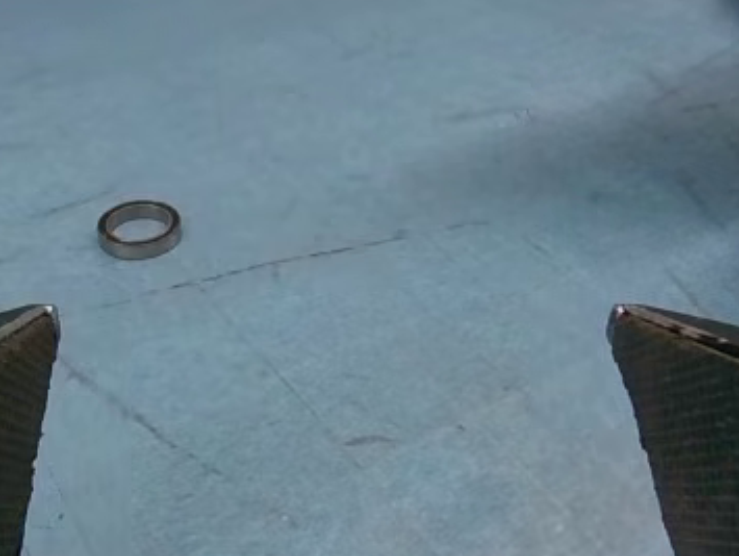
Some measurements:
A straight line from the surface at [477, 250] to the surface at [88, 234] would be 10.6cm long.
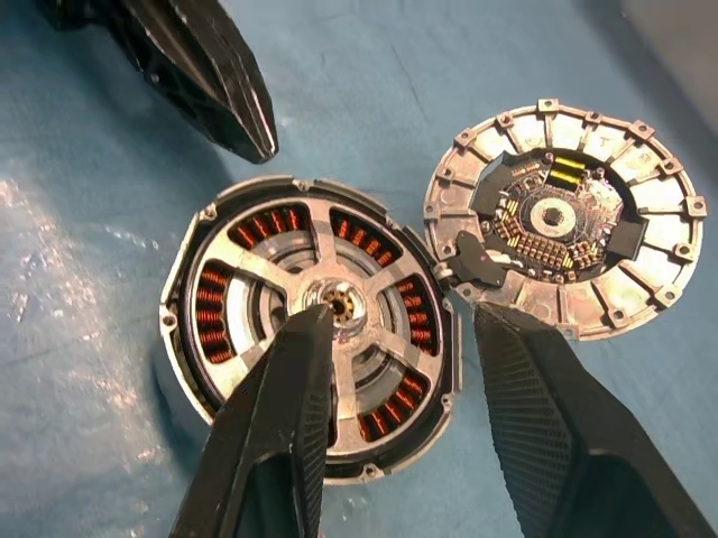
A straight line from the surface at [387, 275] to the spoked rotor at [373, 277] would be 0.6cm long.
